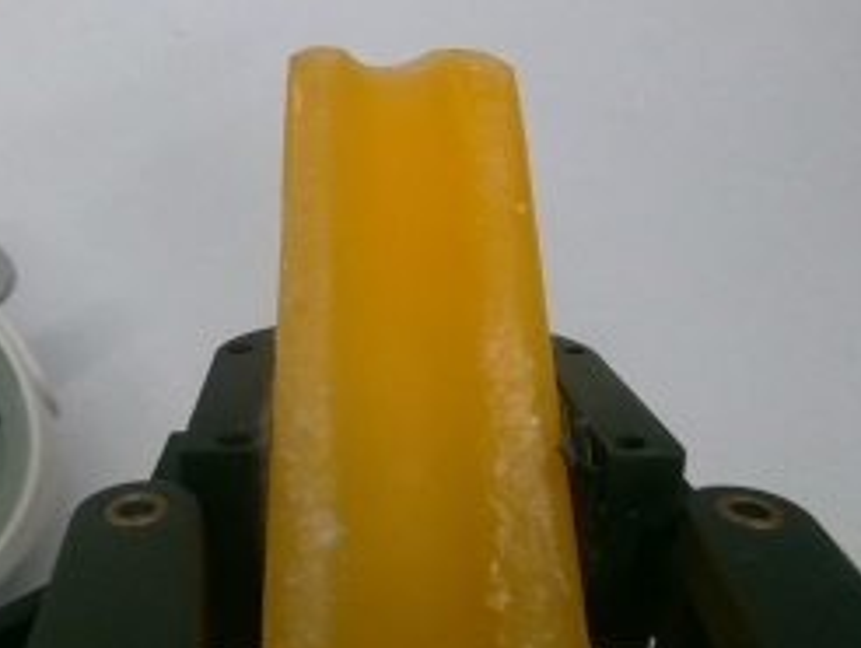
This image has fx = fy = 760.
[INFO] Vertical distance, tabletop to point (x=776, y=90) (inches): 0.0
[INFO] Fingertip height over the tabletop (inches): 4.7
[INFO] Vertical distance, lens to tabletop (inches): 8.6
